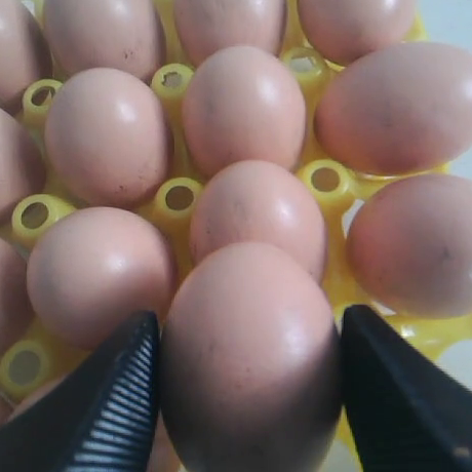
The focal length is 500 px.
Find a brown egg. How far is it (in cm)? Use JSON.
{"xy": [250, 375], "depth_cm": 9.3}
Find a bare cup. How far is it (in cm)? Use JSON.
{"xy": [470, 365], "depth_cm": 18.5}
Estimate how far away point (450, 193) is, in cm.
13.3
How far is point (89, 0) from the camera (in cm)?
17.2
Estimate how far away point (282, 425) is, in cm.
9.3
